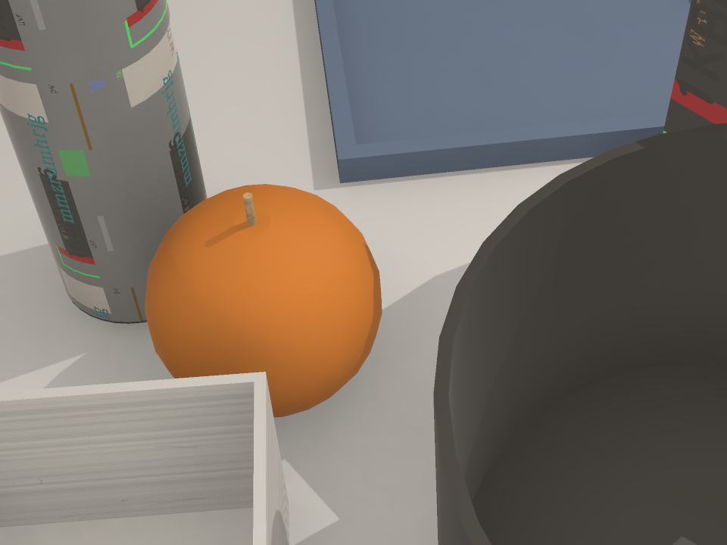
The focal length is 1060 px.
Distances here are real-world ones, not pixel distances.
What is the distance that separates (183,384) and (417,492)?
0.084 metres

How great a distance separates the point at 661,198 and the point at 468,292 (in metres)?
0.074

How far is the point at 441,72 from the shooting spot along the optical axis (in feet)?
1.425

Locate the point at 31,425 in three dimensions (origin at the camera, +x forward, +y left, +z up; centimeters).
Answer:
(26.5, 8.3, -3.8)

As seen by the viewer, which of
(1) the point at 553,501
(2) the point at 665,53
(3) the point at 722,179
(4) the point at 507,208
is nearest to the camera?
(3) the point at 722,179

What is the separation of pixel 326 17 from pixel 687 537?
0.264 m

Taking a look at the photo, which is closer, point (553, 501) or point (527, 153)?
point (553, 501)

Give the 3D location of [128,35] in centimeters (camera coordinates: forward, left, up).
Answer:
(27.5, 6.1, 6.2)

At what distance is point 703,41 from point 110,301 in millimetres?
198

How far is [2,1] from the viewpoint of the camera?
0.850 feet

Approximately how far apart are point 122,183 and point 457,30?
0.201 m

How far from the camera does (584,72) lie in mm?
431

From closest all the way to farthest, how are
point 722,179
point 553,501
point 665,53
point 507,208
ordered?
point 722,179, point 553,501, point 507,208, point 665,53

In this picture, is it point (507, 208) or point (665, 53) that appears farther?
point (665, 53)

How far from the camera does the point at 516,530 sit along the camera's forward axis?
0.954 ft

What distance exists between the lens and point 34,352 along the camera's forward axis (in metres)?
0.346

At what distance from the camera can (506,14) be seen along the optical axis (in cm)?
46.1

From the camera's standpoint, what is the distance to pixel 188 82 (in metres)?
0.441

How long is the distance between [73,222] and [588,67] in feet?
0.735

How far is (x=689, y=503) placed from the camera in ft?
0.965

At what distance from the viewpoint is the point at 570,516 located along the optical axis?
293 millimetres

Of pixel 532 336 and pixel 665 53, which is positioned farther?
pixel 665 53

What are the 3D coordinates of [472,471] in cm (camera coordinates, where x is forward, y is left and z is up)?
(28.6, -2.9, -5.4)
